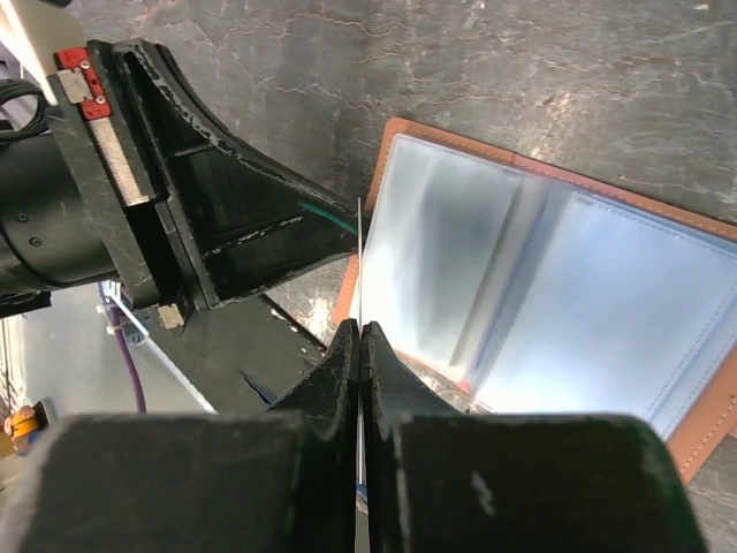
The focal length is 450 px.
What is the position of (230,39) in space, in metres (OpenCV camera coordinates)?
(-0.077, -0.136, 0.255)

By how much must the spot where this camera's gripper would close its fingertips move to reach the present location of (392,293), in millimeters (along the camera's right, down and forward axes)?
(14, -11, 64)

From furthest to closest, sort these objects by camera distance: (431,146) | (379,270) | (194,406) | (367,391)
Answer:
(194,406), (379,270), (431,146), (367,391)

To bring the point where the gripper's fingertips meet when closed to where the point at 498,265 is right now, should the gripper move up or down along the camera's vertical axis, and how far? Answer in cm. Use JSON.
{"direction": "up", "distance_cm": 2.3}

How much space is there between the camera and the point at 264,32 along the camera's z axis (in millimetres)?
239

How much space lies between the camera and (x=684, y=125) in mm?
140

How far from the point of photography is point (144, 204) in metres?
0.163

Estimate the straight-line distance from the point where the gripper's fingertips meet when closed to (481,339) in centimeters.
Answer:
7.2

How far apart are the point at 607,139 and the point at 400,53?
93mm

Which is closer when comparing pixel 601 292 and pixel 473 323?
pixel 601 292

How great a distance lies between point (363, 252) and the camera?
8.46 inches

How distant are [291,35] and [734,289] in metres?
0.218

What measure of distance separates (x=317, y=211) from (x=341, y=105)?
0.060m

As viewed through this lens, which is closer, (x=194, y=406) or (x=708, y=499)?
(x=708, y=499)

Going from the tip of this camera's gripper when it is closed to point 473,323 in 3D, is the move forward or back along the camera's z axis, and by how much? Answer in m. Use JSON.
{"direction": "forward", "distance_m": 0.049}

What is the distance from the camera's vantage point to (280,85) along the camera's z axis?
24.0 cm

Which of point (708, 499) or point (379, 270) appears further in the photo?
point (379, 270)

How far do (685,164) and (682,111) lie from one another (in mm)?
16

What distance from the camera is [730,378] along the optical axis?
0.146 meters

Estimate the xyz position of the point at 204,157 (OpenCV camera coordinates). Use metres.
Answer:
(-0.063, -0.047, 0.174)

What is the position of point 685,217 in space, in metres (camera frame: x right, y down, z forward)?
(0.103, -0.020, 0.145)

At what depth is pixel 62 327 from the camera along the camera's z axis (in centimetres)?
52.6

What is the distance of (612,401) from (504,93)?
0.123 meters

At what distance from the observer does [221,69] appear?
0.871ft

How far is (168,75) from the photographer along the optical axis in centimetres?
15.7

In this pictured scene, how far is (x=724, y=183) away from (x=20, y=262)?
0.237 metres

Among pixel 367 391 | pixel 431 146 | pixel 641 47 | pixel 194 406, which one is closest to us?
pixel 367 391
